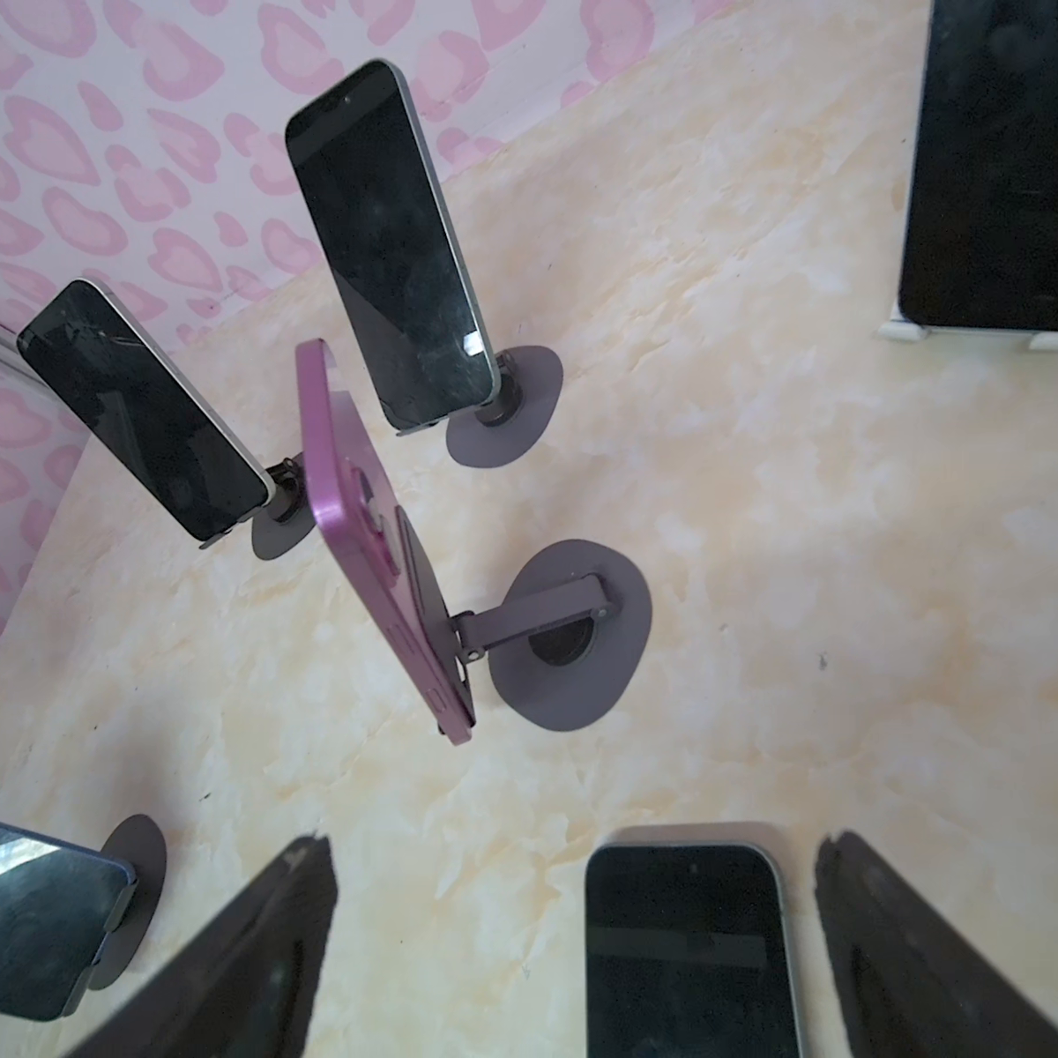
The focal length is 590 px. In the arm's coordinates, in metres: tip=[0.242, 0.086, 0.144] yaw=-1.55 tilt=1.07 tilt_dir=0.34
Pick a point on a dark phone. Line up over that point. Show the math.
Dark phone: at (689, 953)
Spot straight below the gripper: (764, 879)
Gap right in the picture: about -0.027 m
Gap up in the picture: about -0.019 m
Picture right, in the arm's axes = (cos(yaw), sin(yaw)) = (cos(-1.55), sin(-1.55)) = (0.021, -1.000)
Picture up, in the arm's axes = (-sin(yaw), cos(yaw)) = (1.000, 0.021)
Move = gap right * picture right + gap up * picture up = -0.027 * (0.021, -1.000) + (-0.019) * (1.000, 0.021) = (-0.020, 0.027) m
Goal = tip + move = (0.242, 0.086) + (-0.020, 0.027) = (0.222, 0.113) m
Length of the move = sqrt((-0.020)^2 + 0.027^2) = 0.034 m
Lined up already (within 0.02 m)? 0.034 >= 0.02, so no
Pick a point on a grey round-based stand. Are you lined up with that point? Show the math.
Grey round-based stand: at (579, 642)
Spot straight below the gripper: (764, 879)
Gap right in the picture: about -0.068 m
Gap up in the picture: about 0.089 m
Picture right, in the arm's axes = (cos(yaw), sin(yaw)) = (cos(-1.55), sin(-1.55)) = (0.021, -1.000)
Picture up, in the arm's axes = (-sin(yaw), cos(yaw)) = (1.000, 0.021)
Move = gap right * picture right + gap up * picture up = -0.068 * (0.021, -1.000) + 0.089 * (1.000, 0.021) = (0.088, 0.070) m
Goal = tip + move = (0.242, 0.086) + (0.088, 0.070) = (0.330, 0.156) m
Length of the move = sqrt(0.088^2 + 0.070^2) = 0.112 m
Lined up (within 0.02 m)? 0.112 >= 0.02, so no
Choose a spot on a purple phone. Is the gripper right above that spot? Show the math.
Purple phone: at (369, 540)
Spot straight below the gripper: (764, 879)
Gap right in the picture: about -0.051 m
Gap up in the picture: about 0.067 m
Picture right, in the arm's axes = (cos(yaw), sin(yaw)) = (cos(-1.55), sin(-1.55)) = (0.021, -1.000)
Picture up, in the arm's axes = (-sin(yaw), cos(yaw)) = (1.000, 0.021)
Move = gap right * picture right + gap up * picture up = -0.051 * (0.021, -1.000) + 0.067 * (1.000, 0.021) = (0.066, 0.052) m
Goal = tip + move = (0.242, 0.086) + (0.066, 0.052) = (0.308, 0.138) m
Length of the move = sqrt(0.066^2 + 0.052^2) = 0.084 m
Lined up (within 0.02 m)? 0.084 >= 0.02, so no
